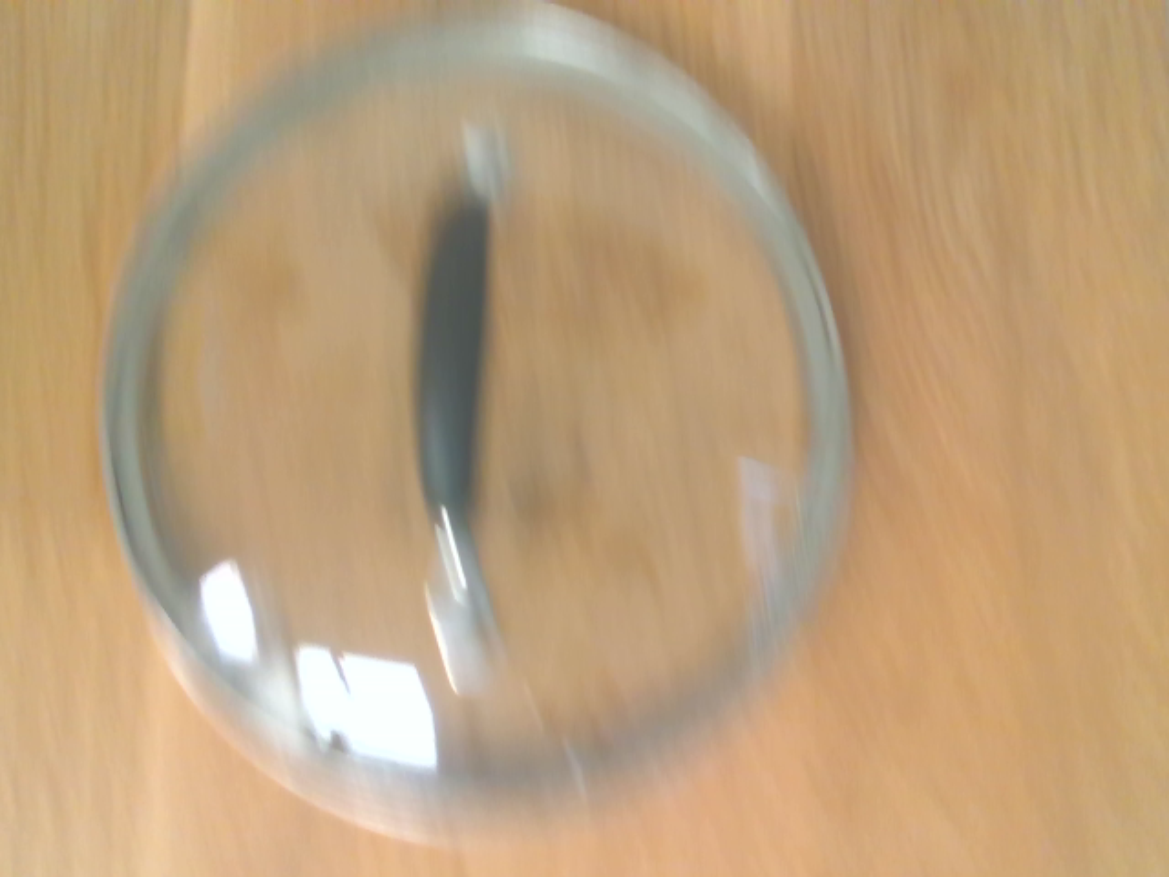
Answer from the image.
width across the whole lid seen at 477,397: 18.0 centimetres
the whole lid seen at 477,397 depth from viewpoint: 27.1 centimetres
